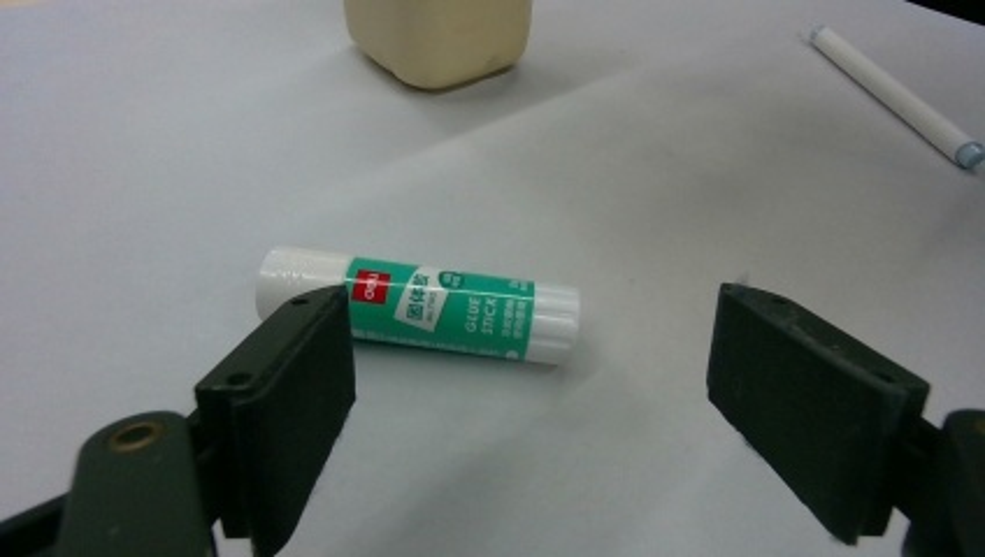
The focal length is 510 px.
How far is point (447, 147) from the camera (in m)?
0.24
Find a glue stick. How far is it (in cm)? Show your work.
Pixel: (421, 307)
Edges: (259, 283), (577, 328)
Size in the image = √((577 - 259)² + (328 - 283)²) = 321 px
Real size ≈ 9.5 cm
Distance from the camera = focal length × real size / size in the image = 510 × 9.5 / 321 = 15.1 cm
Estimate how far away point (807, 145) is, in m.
0.27
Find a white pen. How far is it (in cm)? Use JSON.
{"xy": [942, 128], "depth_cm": 27.2}
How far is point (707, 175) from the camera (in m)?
0.24
